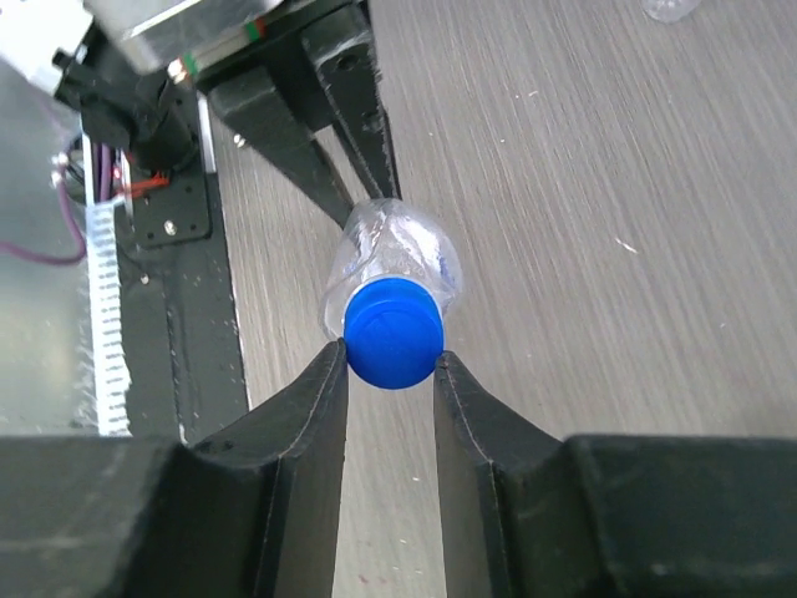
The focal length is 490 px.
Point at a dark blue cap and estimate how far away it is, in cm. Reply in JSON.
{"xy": [391, 323], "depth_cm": 13.7}
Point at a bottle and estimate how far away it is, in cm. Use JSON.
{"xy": [394, 285], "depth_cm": 14.4}
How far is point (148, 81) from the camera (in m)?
0.366
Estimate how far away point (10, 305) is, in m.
0.440
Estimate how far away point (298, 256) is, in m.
0.458
